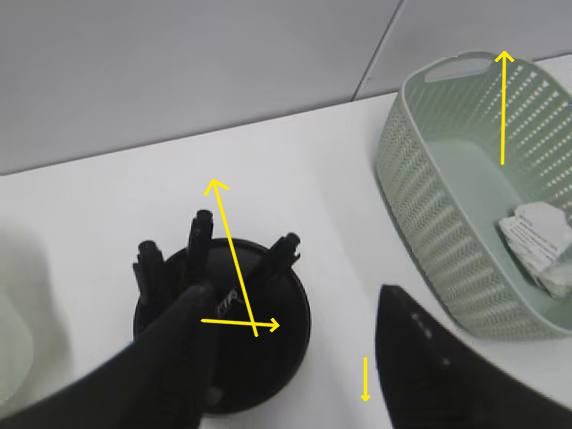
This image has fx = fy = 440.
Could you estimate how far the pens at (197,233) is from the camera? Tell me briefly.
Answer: I'd say 0.208 metres.
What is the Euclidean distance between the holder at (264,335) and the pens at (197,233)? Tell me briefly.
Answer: That's roughly 0.067 metres.
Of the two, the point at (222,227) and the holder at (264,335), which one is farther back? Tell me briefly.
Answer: The point at (222,227), by depth.
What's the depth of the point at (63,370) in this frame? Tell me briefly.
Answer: Estimated at 0.272 metres.
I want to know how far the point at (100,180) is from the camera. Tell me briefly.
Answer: It's 0.335 metres away.
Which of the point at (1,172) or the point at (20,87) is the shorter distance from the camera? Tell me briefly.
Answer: Going with the point at (20,87).
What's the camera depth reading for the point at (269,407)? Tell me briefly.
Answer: Estimated at 0.283 metres.
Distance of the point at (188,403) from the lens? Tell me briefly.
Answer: Approximately 0.093 metres.
